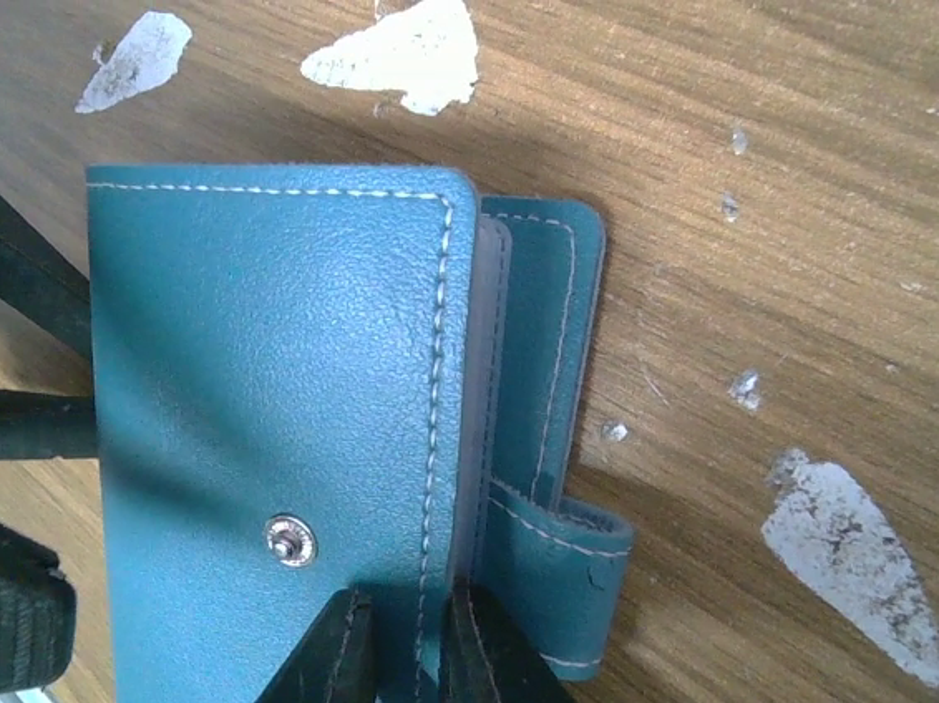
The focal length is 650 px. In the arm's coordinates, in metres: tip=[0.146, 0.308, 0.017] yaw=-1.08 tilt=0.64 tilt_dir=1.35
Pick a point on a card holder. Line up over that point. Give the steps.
Card holder: pixel (302, 344)
Going straight down, the gripper lands at: (414, 623)
Offset right in the image: about -0.009 m
Offset up in the image: about 0.041 m
Image right, in the arm's axes = (cos(yaw), sin(yaw)) = (cos(-1.08), sin(-1.08)) = (0.471, -0.882)
Image up, in the arm's axes = (-sin(yaw), cos(yaw)) = (0.882, 0.471)
Move = offset right * image right + offset up * image up = -0.009 * (0.471, -0.882) + 0.041 * (0.882, 0.471) = (0.032, 0.027) m
Target = tip + move = (0.146, 0.308) + (0.032, 0.027) = (0.178, 0.335) m
Length of the move = sqrt(0.032^2 + 0.027^2) = 0.042 m
Already lined up (within 0.02 m)? 0.042 >= 0.02, so no
